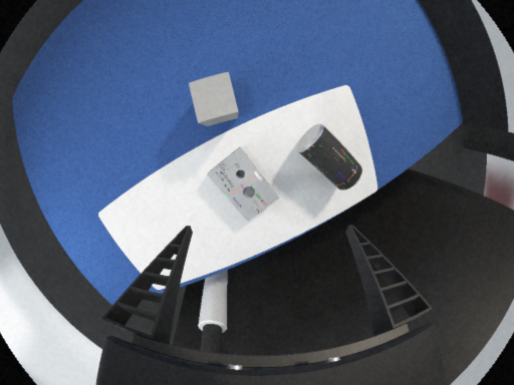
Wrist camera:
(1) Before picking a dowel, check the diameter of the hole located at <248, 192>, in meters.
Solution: 0.021
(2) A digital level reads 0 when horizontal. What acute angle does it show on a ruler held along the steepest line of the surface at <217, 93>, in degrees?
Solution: 0
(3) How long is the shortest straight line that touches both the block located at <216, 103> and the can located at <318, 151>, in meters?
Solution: 0.115
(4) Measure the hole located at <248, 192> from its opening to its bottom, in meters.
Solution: 0.011
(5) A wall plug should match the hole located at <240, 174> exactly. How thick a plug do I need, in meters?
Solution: 0.015
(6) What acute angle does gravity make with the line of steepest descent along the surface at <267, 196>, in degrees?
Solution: 90
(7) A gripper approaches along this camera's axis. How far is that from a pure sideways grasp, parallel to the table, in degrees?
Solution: 71
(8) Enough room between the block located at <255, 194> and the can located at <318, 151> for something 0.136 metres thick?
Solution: No.
